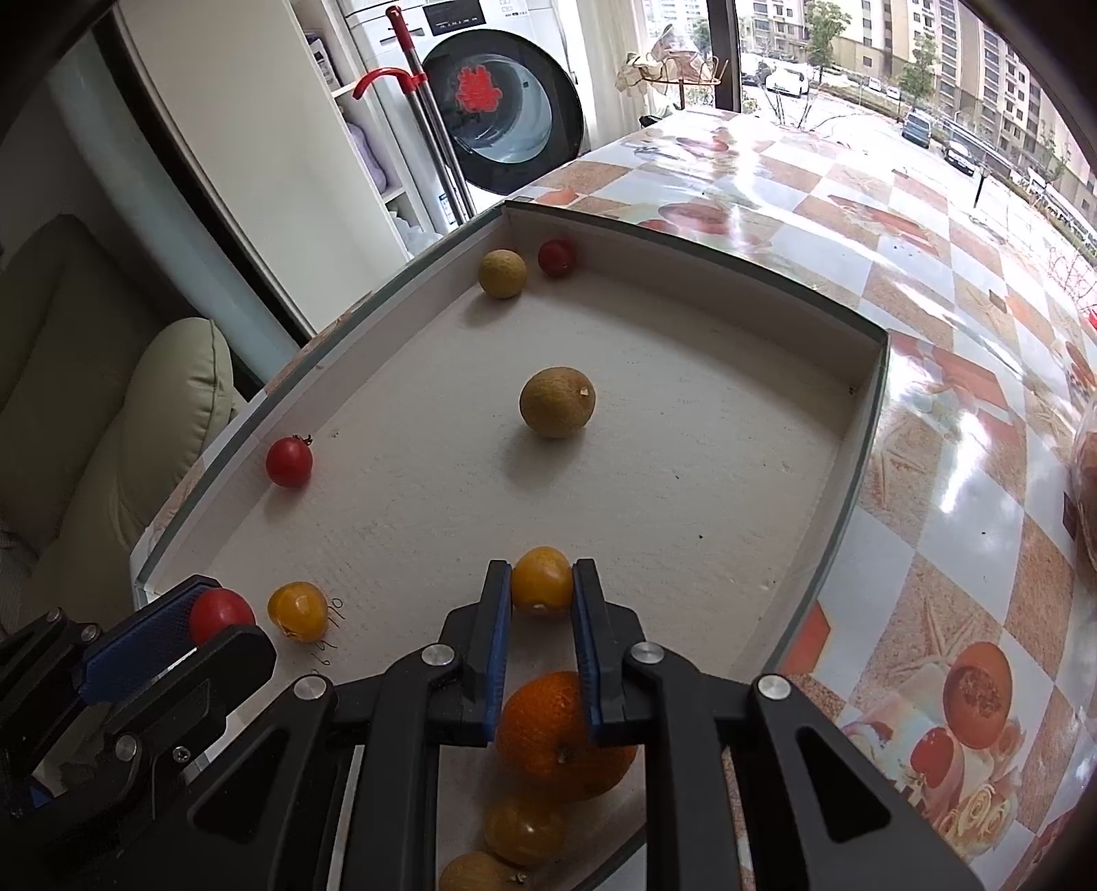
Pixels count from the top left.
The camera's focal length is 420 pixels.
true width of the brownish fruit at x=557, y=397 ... 1.0 inches
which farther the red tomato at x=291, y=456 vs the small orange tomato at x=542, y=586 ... the red tomato
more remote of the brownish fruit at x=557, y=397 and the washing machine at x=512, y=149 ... the washing machine
